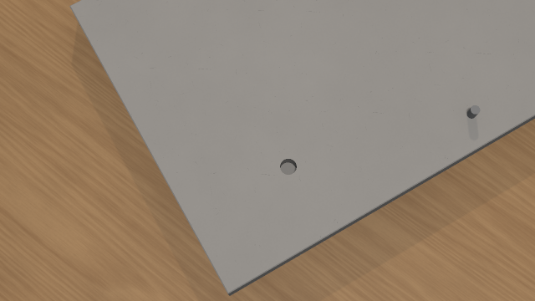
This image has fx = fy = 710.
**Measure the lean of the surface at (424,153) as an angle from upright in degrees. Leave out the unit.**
90

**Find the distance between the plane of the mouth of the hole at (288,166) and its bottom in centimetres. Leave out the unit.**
0.8

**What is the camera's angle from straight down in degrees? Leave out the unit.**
15

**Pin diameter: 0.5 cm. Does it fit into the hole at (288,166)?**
Yes

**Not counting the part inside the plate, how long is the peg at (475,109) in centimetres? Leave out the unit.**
0.7

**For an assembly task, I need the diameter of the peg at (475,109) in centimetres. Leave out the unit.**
0.5

